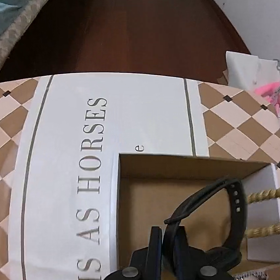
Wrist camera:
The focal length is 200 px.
Prompt: What's the difference between how far the open white box at (x=265, y=206) is and how far the black watch at (x=237, y=216) is from the camera (metres)?
Response: 0.070 m

Prompt: The spot at pixel (x=20, y=142) or the spot at pixel (x=72, y=272), which one's closer?
Response: the spot at pixel (x=72, y=272)

Prompt: Depth estimate for the spot at pixel (x=173, y=25), please. Give it in metres.
Response: 1.202 m

Prompt: Please identify which of the spot at pixel (x=83, y=191) and the spot at pixel (x=54, y=27) is nearest the camera.
Response: the spot at pixel (x=83, y=191)

Prompt: Estimate the camera's range to the spot at pixel (x=251, y=168). Give it in metres.
Response: 0.213 m

